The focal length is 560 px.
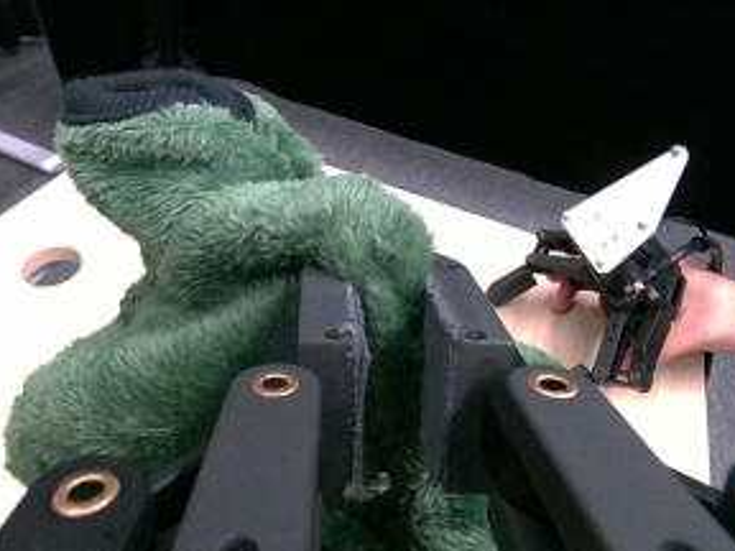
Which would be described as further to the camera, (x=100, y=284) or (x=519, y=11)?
(x=519, y=11)

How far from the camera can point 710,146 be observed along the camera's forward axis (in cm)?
120.2

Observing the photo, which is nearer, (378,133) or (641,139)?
(641,139)

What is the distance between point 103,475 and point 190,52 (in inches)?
66.46

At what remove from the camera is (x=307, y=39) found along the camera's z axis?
138.1 cm

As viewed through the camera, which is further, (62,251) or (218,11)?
(218,11)

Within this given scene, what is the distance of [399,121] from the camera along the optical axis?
144.4 cm

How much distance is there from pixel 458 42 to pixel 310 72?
1.340 feet

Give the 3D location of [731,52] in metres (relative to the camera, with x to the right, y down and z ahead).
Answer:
(0.684, -0.423, 1.074)

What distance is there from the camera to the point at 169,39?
1461 mm

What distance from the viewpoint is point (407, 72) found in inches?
52.67

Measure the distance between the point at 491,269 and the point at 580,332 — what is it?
0.09 metres

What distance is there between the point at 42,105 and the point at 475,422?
84.25 inches

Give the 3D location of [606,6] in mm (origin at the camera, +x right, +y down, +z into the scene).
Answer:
(464, -527, 1096)

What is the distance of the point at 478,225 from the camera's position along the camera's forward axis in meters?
0.56

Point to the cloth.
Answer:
(213, 251)

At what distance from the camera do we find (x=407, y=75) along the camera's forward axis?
1345 millimetres

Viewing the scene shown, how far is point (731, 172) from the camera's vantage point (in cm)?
122.3
